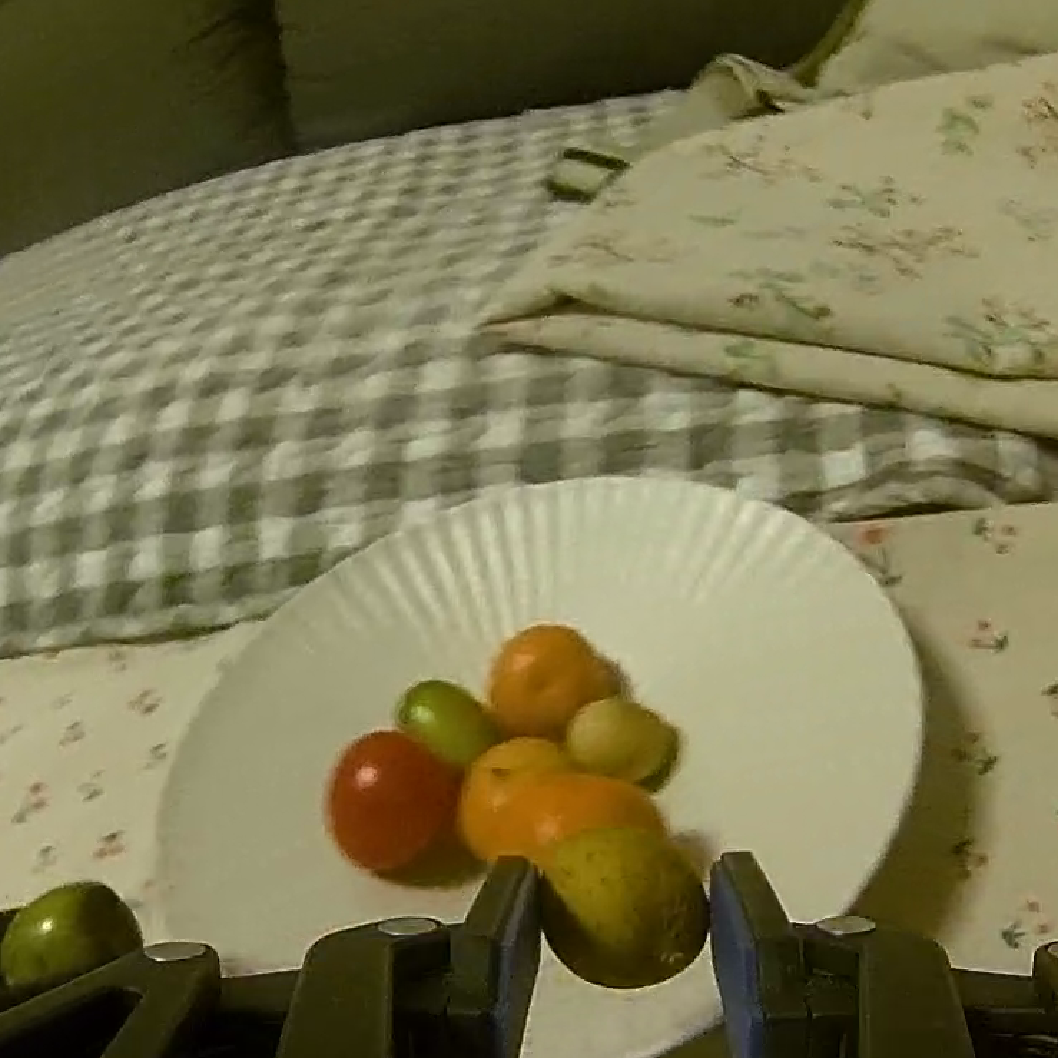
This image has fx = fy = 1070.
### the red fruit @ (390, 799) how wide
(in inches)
I'd put it at 1.3 in.

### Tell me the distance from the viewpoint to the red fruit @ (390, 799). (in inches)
About 10.8 in.

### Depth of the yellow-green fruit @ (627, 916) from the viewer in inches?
Depth: 5.1 in.

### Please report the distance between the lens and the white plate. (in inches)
Close to 12.2 in.

